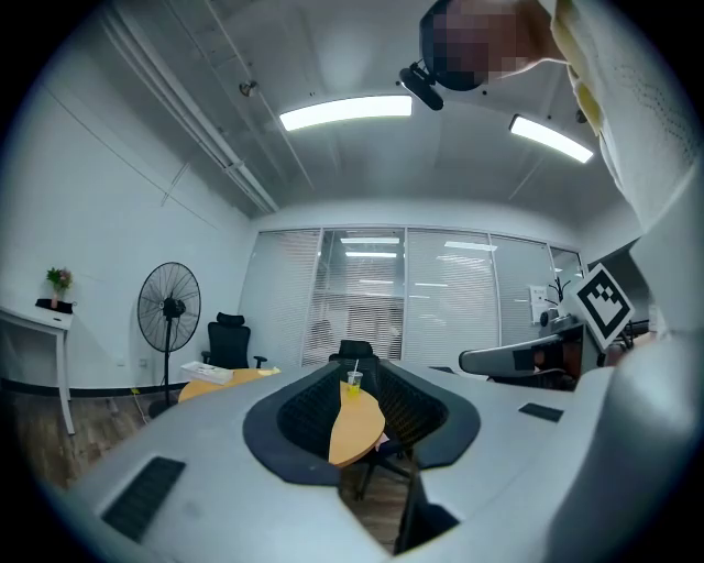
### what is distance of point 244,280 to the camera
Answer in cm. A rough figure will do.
210 cm.

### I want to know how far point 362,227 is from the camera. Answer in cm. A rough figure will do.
205 cm.

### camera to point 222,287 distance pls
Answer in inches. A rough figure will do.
72 in.

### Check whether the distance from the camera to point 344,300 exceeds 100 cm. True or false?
True.

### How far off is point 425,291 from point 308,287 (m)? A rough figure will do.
1.33 m.

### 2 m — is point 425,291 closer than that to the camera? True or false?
True.

